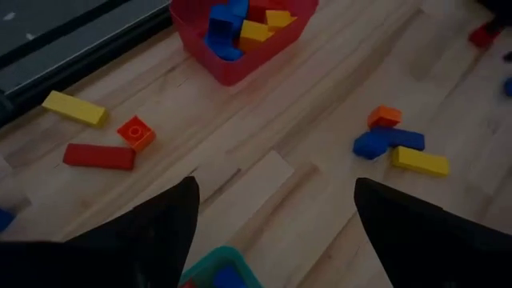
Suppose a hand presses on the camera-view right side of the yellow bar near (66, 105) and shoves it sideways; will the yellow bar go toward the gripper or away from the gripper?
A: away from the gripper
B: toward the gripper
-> A
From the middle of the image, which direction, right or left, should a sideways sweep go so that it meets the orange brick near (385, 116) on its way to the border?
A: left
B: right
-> B
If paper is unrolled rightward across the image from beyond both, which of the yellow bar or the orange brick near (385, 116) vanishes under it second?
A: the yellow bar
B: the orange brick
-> B
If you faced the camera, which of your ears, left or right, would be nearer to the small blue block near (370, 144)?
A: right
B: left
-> B
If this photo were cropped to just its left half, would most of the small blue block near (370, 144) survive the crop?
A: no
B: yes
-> A
